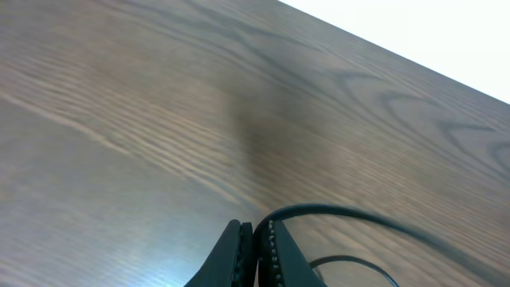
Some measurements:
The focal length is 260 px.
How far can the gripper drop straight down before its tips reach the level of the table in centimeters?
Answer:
26.0 cm.
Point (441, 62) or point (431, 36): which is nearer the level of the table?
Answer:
Point (441, 62).
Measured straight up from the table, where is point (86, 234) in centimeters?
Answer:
0.0 cm.
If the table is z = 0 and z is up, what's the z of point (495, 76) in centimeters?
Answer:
3.7 cm.
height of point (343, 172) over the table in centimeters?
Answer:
0.0 cm.
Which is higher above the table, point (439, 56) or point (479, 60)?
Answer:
Point (479, 60).
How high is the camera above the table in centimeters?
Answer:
36.0 cm.
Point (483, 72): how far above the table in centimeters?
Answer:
3.6 cm.
